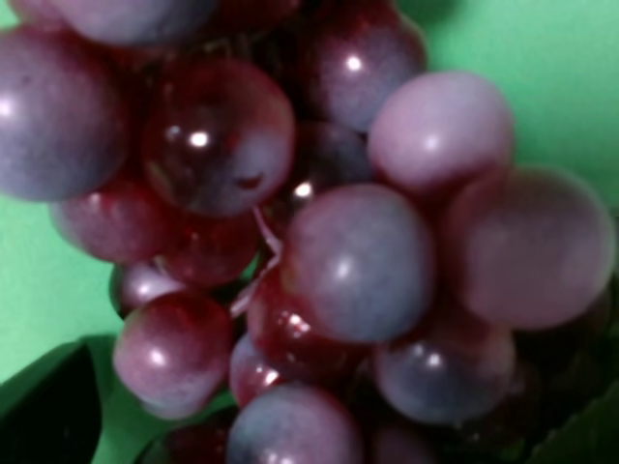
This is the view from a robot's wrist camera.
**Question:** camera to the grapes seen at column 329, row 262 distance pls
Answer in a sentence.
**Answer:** The distance from the camera to the grapes seen at column 329, row 262 comes out to 0.066 metres.

